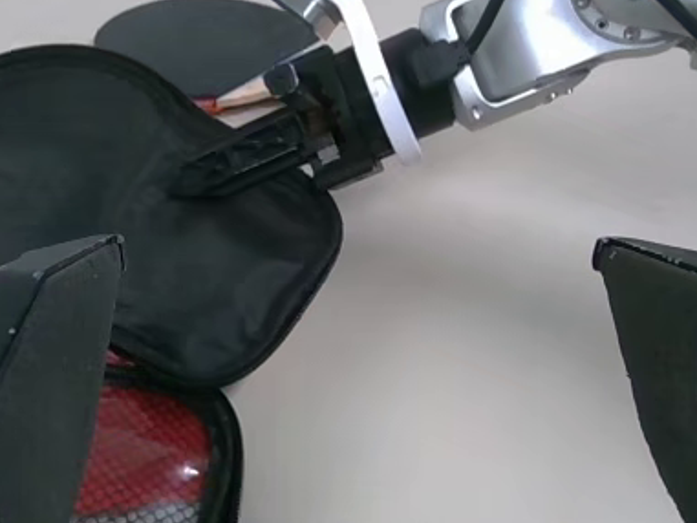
camera depth of the point at (244, 41): 0.532 m
Euclidean distance the point at (483, 370) to the point at (202, 514): 0.133 m
distance the point at (397, 72) to the point at (66, 289): 0.254 m
the point at (483, 370) depth estimate: 0.322 m
depth to the point at (205, 233): 0.352 m
distance camera to the point at (397, 72): 0.312 m
depth order the point at (659, 6) vs the point at (66, 289) - farther: the point at (659, 6)
lens-to-point at (202, 514) distance: 0.260 m
